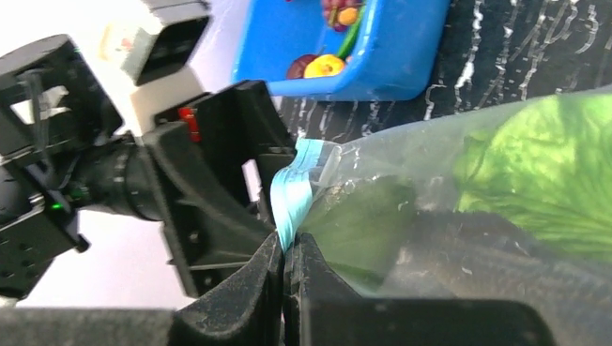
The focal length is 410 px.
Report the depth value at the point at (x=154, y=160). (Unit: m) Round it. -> Somewhere near 0.20 meters.
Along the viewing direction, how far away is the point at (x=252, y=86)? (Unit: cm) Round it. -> Roughly 25 centimeters from the viewpoint.
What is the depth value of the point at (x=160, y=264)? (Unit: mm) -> Roughly 722 millimeters from the viewpoint.
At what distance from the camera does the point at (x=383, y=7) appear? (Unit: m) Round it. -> 0.37 meters, roughly.
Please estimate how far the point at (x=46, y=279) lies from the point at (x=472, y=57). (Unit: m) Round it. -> The distance is about 0.68 meters.
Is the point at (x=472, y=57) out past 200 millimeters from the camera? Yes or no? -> yes
